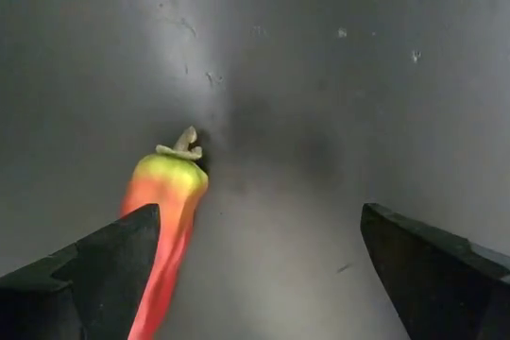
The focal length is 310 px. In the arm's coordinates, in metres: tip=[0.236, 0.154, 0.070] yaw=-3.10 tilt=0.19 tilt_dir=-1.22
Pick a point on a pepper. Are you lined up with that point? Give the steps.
Pepper: pixel (168, 183)
Where the gripper would land: (264, 175)
Gap right in the picture: about -0.048 m
Gap up in the picture: about 0.003 m
Picture right, in the arm's axes = (cos(yaw), sin(yaw)) = (cos(-3.10), sin(-3.10)) = (-0.999, -0.042)
Picture up, in the arm's axes = (-sin(yaw), cos(yaw)) = (0.042, -0.999)
Move = gap right * picture right + gap up * picture up = -0.048 * (-0.999, -0.042) + 0.003 * (0.042, -0.999) = (0.048, -0.001) m
New position = tip + move = (0.236, 0.154) + (0.048, -0.001) = (0.284, 0.153) m
Length of the move = sqrt(0.048^2 + (-0.001)^2) = 0.048 m
Lined up (within 0.02 m)? 0.048 >= 0.02, so no
